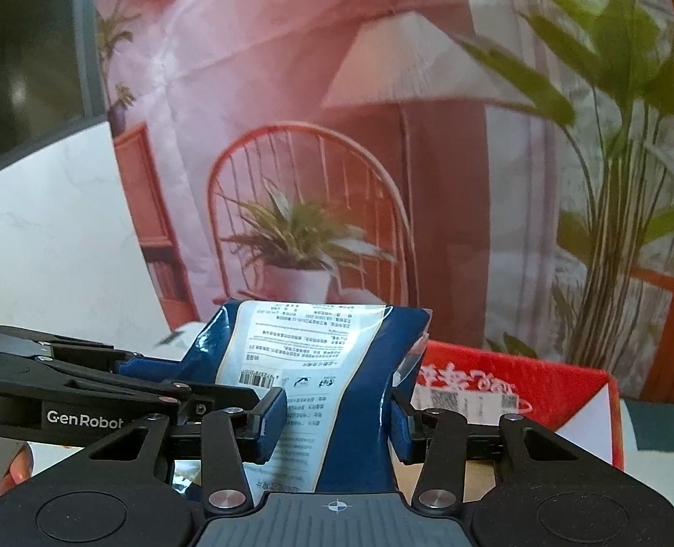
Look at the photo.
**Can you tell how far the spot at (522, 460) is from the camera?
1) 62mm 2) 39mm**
1

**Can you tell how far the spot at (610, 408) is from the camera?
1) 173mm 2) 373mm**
1

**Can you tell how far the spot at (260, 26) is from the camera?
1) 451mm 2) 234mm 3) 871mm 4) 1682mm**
1

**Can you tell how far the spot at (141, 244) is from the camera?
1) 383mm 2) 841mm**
2

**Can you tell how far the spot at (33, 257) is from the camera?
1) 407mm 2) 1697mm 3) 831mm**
3

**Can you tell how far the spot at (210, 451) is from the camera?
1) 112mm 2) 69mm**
2

